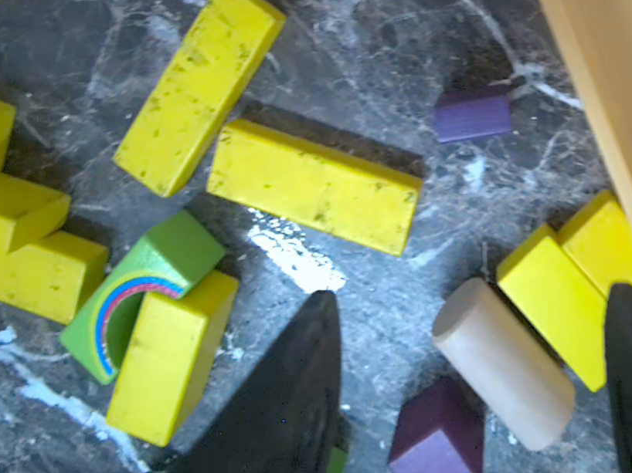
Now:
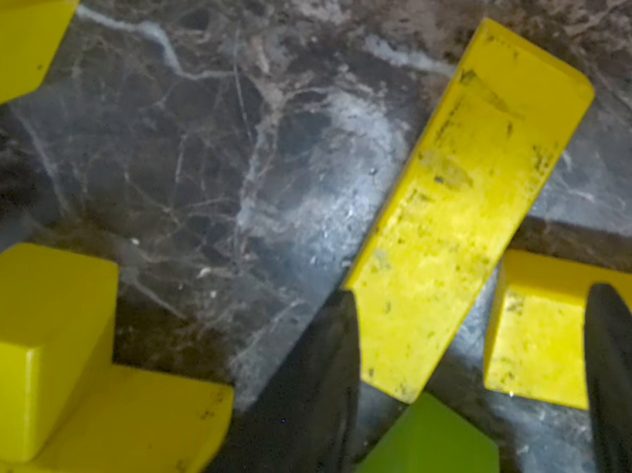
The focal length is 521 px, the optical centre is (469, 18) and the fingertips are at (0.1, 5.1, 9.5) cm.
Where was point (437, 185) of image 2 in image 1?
[188, 63]
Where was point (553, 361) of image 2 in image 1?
[244, 176]
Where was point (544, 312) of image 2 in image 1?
[241, 144]
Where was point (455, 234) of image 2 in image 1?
[196, 92]
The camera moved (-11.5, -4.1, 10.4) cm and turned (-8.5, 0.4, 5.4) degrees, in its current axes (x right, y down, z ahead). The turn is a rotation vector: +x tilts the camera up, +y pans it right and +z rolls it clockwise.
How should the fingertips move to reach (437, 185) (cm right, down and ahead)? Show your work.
In image 1: (188, 63)
Lens distortion: small
Corrected for the turn = (188, 63) rotated by (8.5, -0.4, -5.4) degrees = (187, 12)
Shift in x = 187 − 437 = -250 px
Pixels from centre = 187 − 469 = -282 px
Depth = (focal length × move right − pixels from centre × move ahead) ÷ shift = (521 × (-11.5) − (-282) × 10.4) ÷ (-250) = (-5991.5 − (-2932.8)) ÷ (-250) = -3058.7 ÷ (-250) = 12.2 cm
Right of the camera ≈ -0.8 cm
Down from the camera ≈ 3.7 cm
Offset = (right, down, depth) − fingertips = (-0.8, 3.7, 12.2) − (0.1, 5.1, 9.5) = (-0.9, -1.4, 2.7) cm
Between the fingers? no
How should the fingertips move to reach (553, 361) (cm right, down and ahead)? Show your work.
In image 1: (244, 176)
Lens distortion: small
Corrected for the turn = (244, 176) rotated by (8.5, -0.4, -5.4) degrees = (260, 115)
Shift in x = 260 − 553 = -293 px
Pixels from centre = 260 − 469 = -209 px
Depth = (focal length × move right − pixels from centre × move ahead) ÷ shift = (521 × (-11.5) − (-209) × 10.4) ÷ (-293) = (-5991.5 − (-2173.6)) ÷ (-293) = -3817.9 ÷ (-293) = 13.0 cm
Right of the camera ≈ 2.1 cm
Down from the camera ≈ 8.0 cm
Offset = (right, down, depth) − fingertips = (2.1, 8.0, 13.0) − (0.1, 5.1, 9.5) = (2.0, 2.9, 3.5) cm
Between the fingers? no
